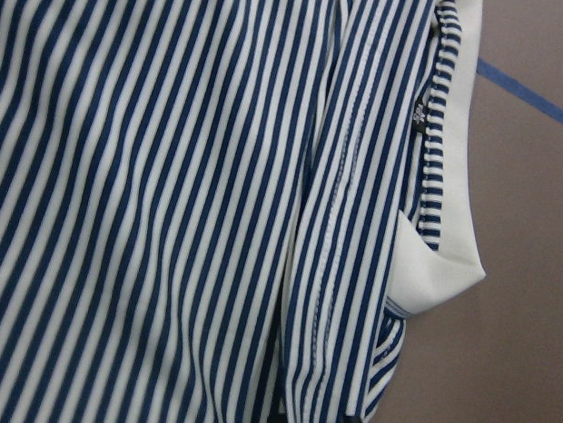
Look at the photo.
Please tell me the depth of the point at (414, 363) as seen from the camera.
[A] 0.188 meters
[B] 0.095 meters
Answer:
[A]
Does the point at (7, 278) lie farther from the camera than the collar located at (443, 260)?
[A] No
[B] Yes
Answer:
[A]
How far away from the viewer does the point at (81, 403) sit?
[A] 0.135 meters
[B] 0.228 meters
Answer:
[A]
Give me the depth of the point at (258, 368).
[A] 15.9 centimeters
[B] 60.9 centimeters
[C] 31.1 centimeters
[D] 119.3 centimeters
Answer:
[A]
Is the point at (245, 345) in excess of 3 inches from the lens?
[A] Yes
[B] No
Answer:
[A]
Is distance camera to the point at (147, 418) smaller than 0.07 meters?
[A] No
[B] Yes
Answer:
[A]
